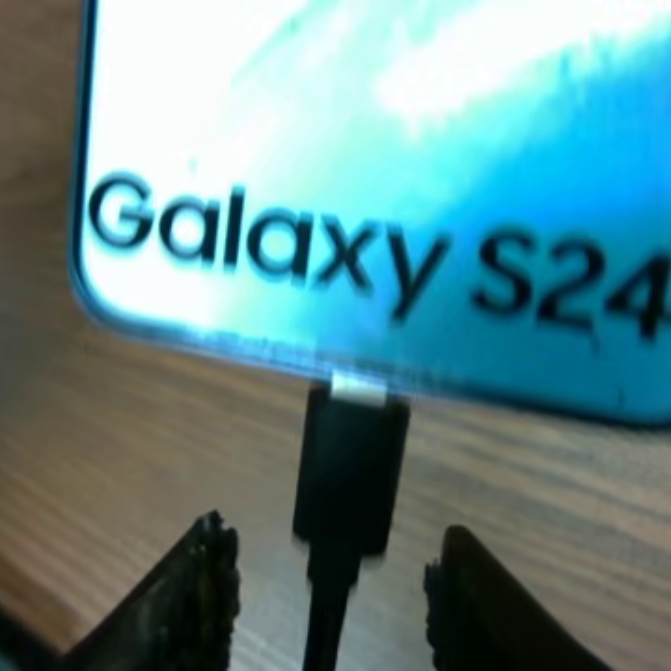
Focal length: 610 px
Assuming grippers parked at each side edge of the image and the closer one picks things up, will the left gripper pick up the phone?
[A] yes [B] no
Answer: B
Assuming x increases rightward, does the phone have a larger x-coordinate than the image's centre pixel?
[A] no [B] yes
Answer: B
